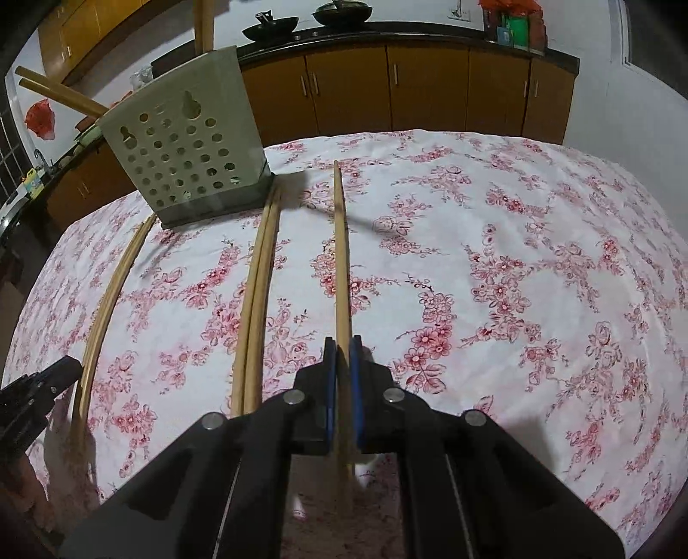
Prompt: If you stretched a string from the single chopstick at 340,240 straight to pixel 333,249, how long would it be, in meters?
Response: 0.008

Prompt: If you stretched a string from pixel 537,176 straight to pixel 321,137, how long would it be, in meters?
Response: 0.266

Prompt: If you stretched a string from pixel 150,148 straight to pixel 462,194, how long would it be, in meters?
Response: 0.273

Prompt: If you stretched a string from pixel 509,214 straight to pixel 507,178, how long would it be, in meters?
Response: 0.066

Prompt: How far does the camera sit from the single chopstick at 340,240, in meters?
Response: 0.180

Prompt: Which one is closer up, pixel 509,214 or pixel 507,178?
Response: pixel 509,214

